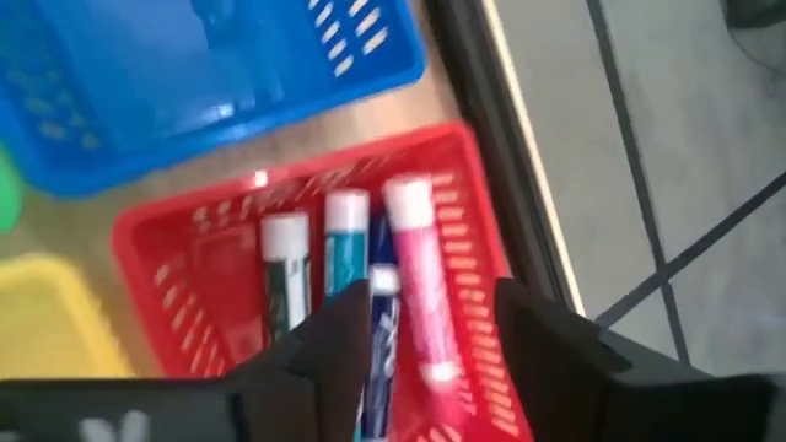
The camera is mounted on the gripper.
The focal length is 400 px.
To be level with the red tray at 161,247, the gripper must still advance 0.6 inches.
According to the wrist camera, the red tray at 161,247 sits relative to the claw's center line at 0.2 inches up.
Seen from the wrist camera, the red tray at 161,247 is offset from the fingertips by 3.2 inches left.
